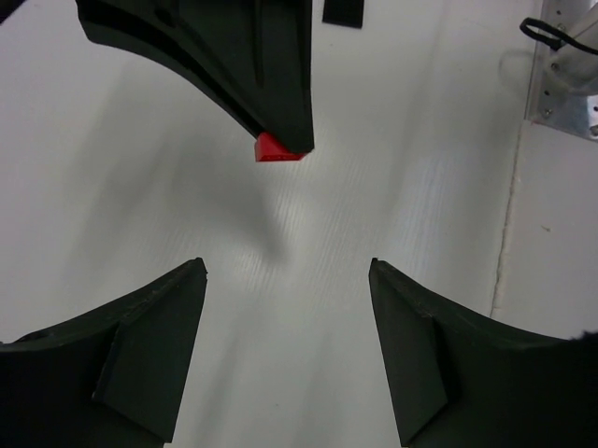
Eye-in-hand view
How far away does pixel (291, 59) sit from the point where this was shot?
17.0cm

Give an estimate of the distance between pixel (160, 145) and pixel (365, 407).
31.8cm

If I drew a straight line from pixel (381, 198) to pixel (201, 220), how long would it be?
18.1cm

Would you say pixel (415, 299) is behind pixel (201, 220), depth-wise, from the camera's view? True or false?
False

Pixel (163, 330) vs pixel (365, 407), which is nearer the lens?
Pixel (163, 330)

